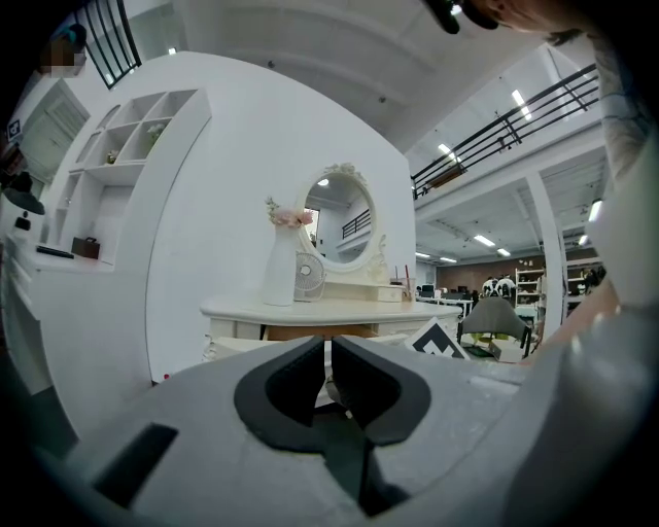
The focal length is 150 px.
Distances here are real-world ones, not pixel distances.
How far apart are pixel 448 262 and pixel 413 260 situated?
6415 mm

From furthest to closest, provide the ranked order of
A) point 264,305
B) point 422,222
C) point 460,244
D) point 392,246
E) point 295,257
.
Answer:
point 460,244 > point 422,222 > point 392,246 > point 295,257 > point 264,305

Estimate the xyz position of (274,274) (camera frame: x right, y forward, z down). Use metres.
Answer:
(-0.157, 0.423, 0.037)

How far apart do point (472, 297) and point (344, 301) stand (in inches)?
272.02

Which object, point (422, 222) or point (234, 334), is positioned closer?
point (234, 334)

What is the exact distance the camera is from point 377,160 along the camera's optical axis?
1.090 meters

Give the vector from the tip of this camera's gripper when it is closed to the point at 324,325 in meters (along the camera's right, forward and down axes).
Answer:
(-0.022, 0.278, 0.115)

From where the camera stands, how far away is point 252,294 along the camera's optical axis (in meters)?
0.505

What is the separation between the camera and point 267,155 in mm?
805

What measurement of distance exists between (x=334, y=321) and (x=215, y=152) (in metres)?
1.132

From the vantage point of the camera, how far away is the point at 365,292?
31.50 inches

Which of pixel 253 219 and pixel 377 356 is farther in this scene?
pixel 253 219

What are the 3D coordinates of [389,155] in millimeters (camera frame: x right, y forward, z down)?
(525, 1165, -930)

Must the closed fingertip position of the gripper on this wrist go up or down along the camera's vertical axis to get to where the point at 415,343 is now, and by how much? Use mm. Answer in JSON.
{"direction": "down", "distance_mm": 19}

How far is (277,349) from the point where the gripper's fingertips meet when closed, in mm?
48

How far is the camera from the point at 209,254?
26.71 inches

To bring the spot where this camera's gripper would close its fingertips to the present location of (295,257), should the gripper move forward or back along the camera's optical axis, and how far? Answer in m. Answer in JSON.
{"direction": "forward", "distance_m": 0.353}

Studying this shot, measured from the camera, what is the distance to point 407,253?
1.069m

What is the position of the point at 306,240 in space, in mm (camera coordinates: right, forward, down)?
(-123, 793, -109)

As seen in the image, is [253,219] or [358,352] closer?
[358,352]

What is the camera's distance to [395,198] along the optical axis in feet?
3.601

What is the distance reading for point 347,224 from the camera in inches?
38.31

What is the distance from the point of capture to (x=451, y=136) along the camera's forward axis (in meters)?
3.192

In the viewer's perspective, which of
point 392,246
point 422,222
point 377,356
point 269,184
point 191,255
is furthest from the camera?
point 422,222

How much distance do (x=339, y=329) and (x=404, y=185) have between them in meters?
1.278

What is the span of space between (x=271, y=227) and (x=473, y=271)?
765.1 cm

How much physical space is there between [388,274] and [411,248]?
1.066 feet
